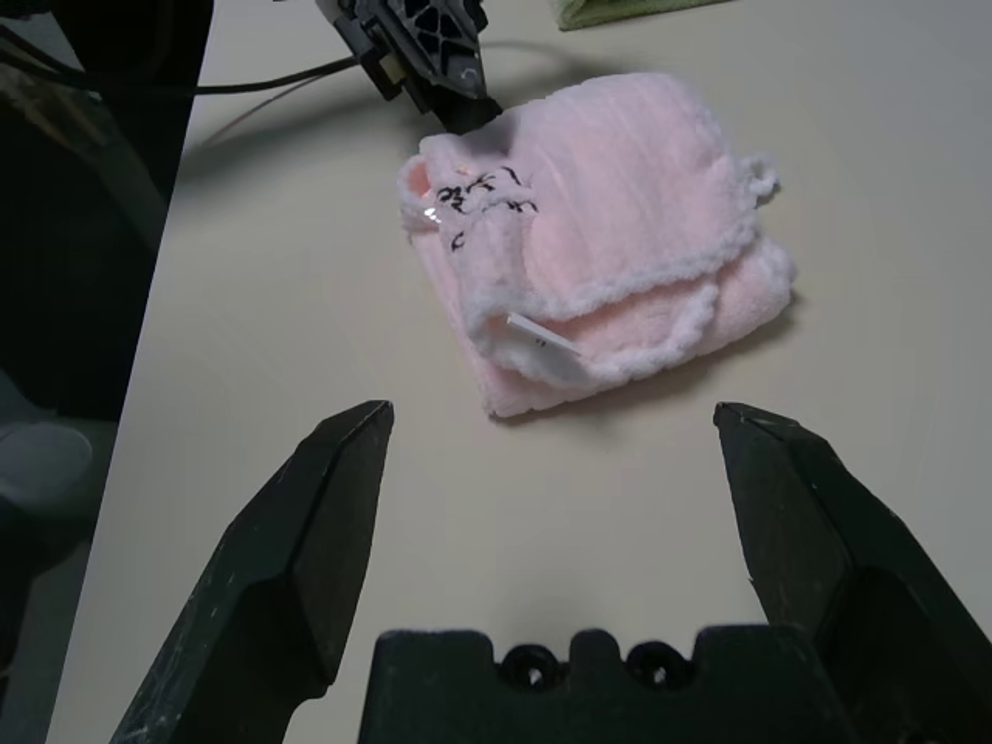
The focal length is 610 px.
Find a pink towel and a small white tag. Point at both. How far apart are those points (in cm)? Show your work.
Pink towel: at (594, 216), depth ≈ 23.4 cm
Small white tag: at (546, 337), depth ≈ 19.9 cm
Gap across the image ≈ 5.3 cm
Depth gap = 23.4 − 19.9 = 3.5 cm
Total distance = √(gap across the image² + depth gap²) = √(5.3² + 3.5²) = 6.4 cm
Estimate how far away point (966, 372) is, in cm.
21.7
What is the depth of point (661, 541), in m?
0.195
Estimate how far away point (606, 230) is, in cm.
23.1
